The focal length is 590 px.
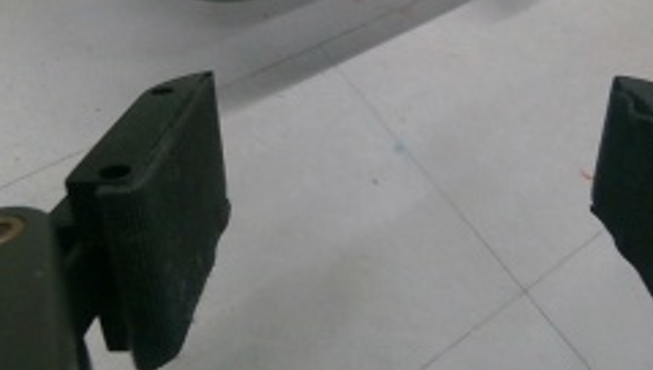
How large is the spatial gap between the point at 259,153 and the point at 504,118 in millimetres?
69

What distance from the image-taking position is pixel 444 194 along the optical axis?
152 millimetres

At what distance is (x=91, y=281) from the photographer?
0.080 m

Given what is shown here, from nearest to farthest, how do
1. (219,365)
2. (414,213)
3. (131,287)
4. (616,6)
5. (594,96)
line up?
(131,287) → (219,365) → (414,213) → (594,96) → (616,6)

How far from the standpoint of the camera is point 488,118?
0.539 ft

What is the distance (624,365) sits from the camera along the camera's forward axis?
131 millimetres

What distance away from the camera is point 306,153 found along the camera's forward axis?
15.6cm

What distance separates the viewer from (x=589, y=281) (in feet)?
0.463

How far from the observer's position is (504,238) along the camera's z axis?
5.75 inches

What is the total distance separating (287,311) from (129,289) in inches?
2.36

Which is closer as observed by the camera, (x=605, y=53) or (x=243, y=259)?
(x=243, y=259)

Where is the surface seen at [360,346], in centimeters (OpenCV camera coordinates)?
(0.8, 3.6, 13.1)

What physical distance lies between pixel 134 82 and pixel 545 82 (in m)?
0.119

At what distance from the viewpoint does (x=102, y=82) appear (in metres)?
0.165

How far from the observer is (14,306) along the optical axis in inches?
2.53

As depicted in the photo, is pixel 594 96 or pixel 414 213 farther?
pixel 594 96

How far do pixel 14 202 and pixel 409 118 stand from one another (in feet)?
0.332

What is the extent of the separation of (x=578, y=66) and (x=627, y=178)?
0.301 ft

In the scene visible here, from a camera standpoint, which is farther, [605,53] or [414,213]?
[605,53]

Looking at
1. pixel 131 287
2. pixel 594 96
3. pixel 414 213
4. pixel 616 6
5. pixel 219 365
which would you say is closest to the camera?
pixel 131 287

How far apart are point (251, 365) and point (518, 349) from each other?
60 millimetres

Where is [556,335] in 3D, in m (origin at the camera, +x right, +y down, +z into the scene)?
(0.054, 0.035, 0.134)

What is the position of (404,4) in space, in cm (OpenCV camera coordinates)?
(2.5, -5.8, 18.5)
